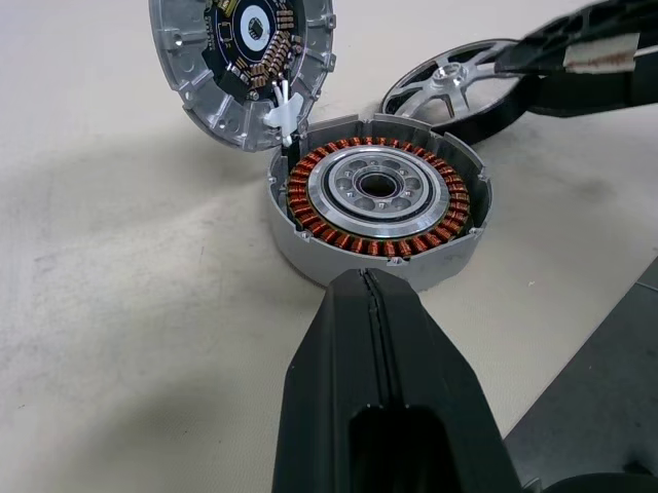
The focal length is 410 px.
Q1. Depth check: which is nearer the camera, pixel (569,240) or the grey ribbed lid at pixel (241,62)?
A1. the grey ribbed lid at pixel (241,62)

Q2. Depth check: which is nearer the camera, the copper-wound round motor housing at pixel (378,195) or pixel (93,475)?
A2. pixel (93,475)

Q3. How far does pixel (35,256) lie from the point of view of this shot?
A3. 17.1 centimetres

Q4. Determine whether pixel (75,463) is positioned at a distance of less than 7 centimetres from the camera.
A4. no

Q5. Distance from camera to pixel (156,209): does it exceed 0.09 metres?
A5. yes

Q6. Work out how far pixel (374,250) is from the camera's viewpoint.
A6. 14.8 centimetres

